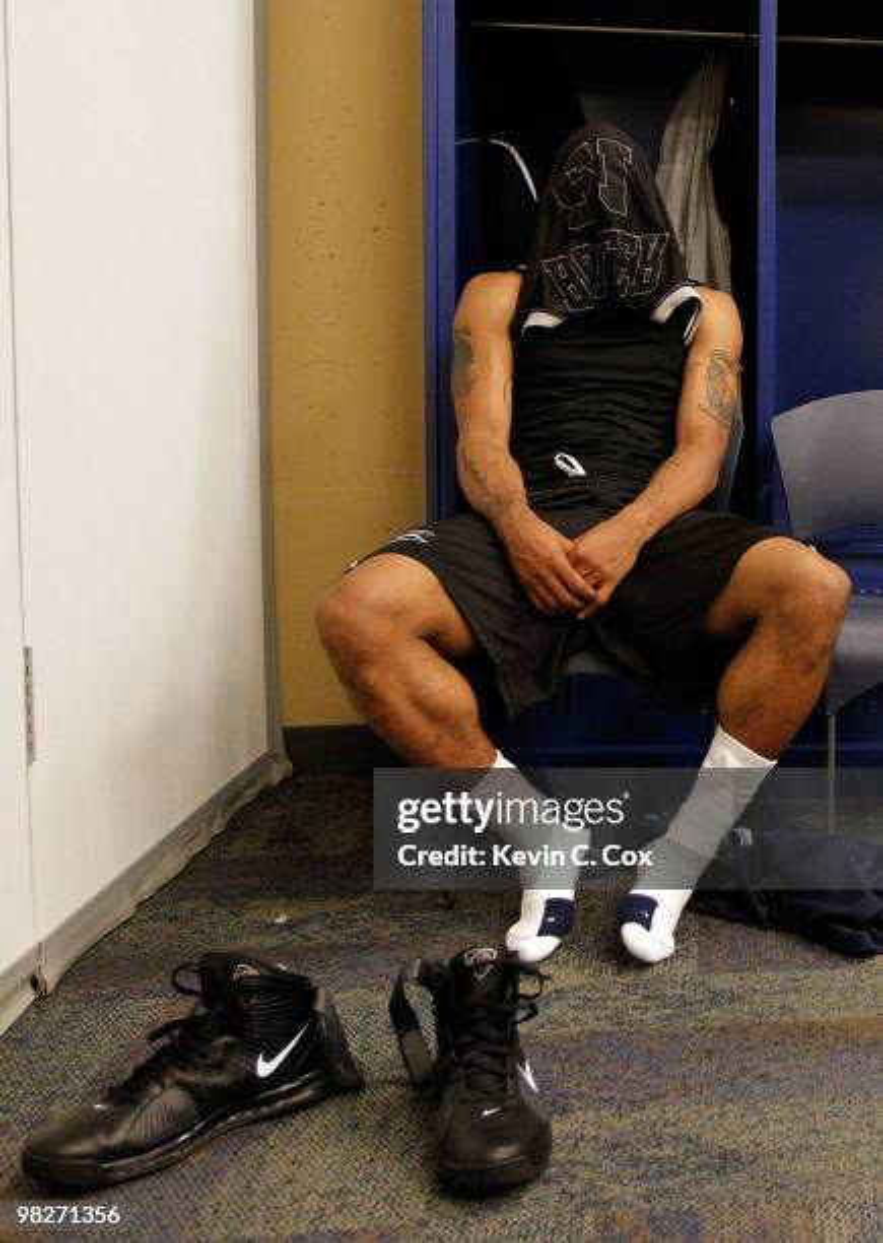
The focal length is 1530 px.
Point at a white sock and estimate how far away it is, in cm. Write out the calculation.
Position in the image: (689, 845)
Endpoints: (630, 953), (743, 744)
Apparent size = √((743 − 630)² + (953 − 744)²) = 238 px
True size ≈ 31.8 cm
Distance from the camera = focal length × true size ÷ apparent size = 1530 × 31.8 ÷ 238 = 204.4 cm
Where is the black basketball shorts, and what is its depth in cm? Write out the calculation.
Position in the image: (618, 628)
Endpoints: (354, 563), (703, 612)
Apparent size = √((703 − 354)² + (612 − 563)²) = 352 px
True size ≈ 48.3 cm
Distance from the camera = focal length × true size ÷ apparent size = 1530 × 48.3 ÷ 352 = 209.9 cm
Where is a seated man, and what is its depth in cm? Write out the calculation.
Position in the image: (593, 527)
Endpoints: (587, 131), (642, 959)
Apparent size = √((642 − 587)² + (959 − 131)²) = 830 px
True size ≈ 114.6 cm
Distance from the camera = focal length × true size ÷ apparent size = 1530 × 114.6 ÷ 830 = 211.3 cm
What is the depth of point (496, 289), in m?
2.383
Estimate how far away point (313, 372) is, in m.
2.898
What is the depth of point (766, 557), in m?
2.034
